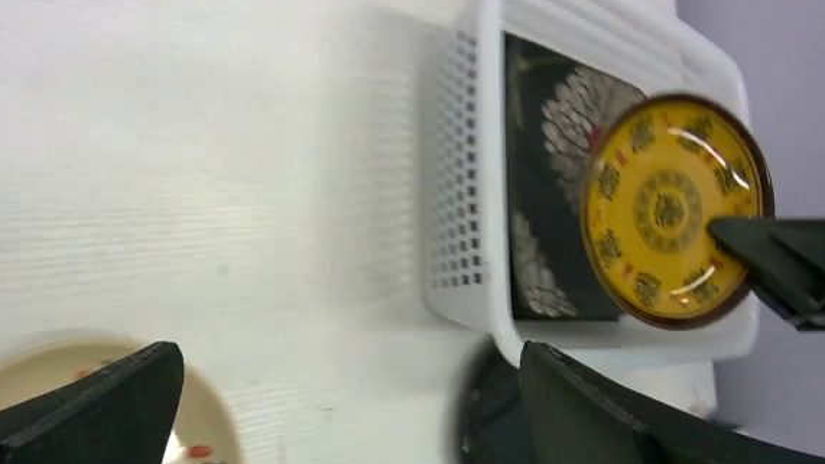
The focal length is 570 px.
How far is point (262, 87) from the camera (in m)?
0.337
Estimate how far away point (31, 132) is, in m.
0.264
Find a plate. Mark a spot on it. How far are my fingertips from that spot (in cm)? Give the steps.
Where the fingertips would meet: pixel (348, 355), depth ≈ 14.9 cm
Plate: pixel (676, 165), depth ≈ 36.0 cm
Forward = object depth − fingertip depth = 36.0 − 14.9 = 21.1 cm
Right of the fingertips ≈ 20.3 cm
Down from the fingertips ≈ -9.8 cm
Straight-line distance = √(forward² + right² + down²) = √(21.1² + 20.3² + (-9.8)²) = 30.9 cm
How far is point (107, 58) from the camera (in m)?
0.287
